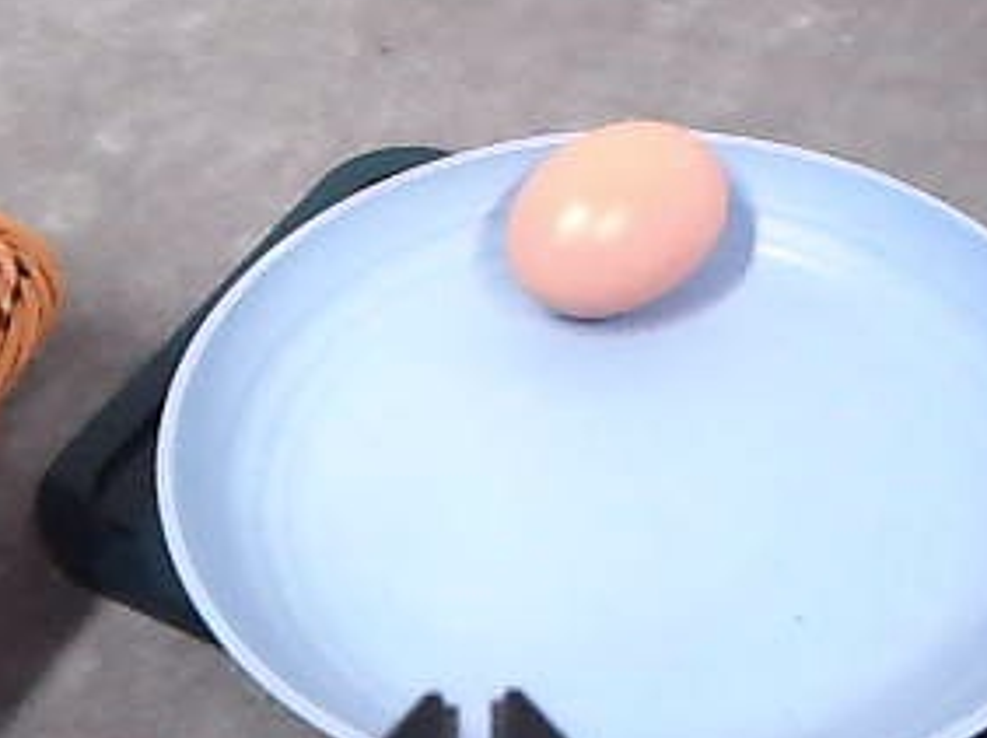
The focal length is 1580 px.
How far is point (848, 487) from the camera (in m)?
0.338
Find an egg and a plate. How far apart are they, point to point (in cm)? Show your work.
Egg: at (621, 215), depth: about 36.1 cm
Plate: at (782, 522), depth: about 33.4 cm
Gap across the image: about 7.4 cm
Depth gap = 36.1 - 33.4 = 2.7 cm
Distance = sqrt(gap across the image^2 + depth gap^2) = sqrt(7.4^2 + 2.7^2) = 7.9 cm
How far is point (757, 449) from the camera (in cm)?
35.0
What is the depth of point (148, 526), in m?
0.350
